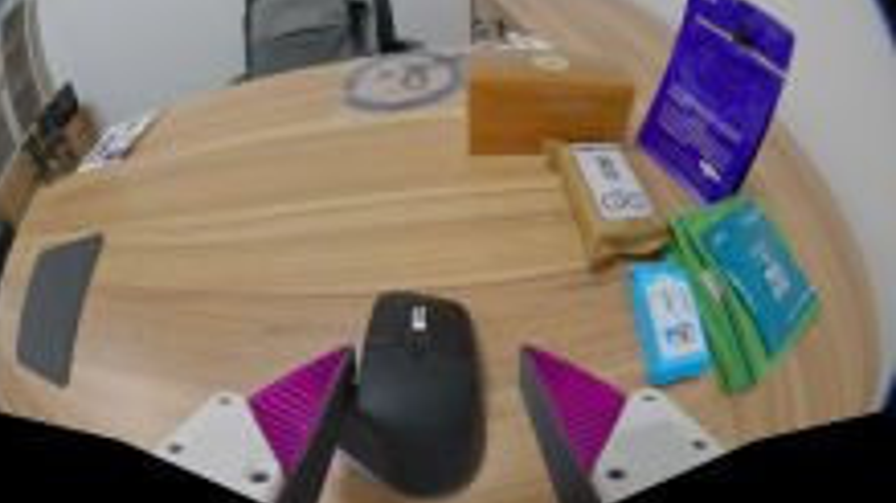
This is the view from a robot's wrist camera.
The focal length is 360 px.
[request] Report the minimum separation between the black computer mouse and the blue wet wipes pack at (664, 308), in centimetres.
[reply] 10 cm.
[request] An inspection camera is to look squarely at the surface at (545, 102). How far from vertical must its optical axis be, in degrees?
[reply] 87°.
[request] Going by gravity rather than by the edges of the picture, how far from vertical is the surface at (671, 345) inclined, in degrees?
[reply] 87°.
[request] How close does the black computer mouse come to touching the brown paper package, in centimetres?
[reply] 9 cm.
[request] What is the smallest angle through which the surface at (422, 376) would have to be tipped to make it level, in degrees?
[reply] 13°.
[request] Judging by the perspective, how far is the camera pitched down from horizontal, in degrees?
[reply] 54°.
